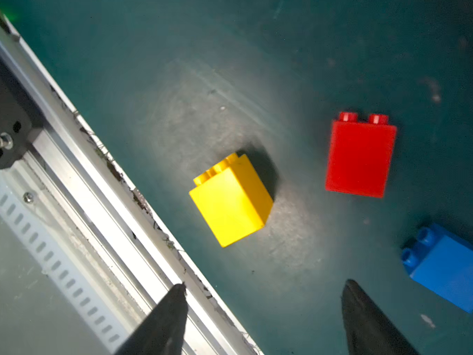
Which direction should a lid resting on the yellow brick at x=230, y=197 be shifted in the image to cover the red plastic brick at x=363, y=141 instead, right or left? Right
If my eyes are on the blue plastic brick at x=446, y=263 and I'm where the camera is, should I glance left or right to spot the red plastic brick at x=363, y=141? Left
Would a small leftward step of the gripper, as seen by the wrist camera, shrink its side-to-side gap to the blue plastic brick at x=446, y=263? No
